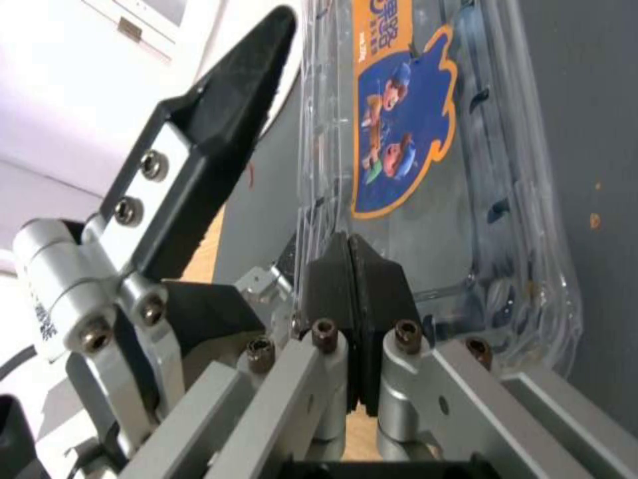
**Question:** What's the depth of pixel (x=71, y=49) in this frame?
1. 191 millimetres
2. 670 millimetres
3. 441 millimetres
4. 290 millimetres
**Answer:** 2

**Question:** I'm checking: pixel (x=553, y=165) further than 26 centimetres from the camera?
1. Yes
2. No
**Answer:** 2

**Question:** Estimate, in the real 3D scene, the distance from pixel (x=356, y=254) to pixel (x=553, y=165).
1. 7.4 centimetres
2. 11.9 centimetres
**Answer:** 1

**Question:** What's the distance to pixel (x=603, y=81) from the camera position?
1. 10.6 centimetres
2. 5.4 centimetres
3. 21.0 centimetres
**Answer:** 1

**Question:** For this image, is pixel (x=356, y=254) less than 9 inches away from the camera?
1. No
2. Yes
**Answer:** 2

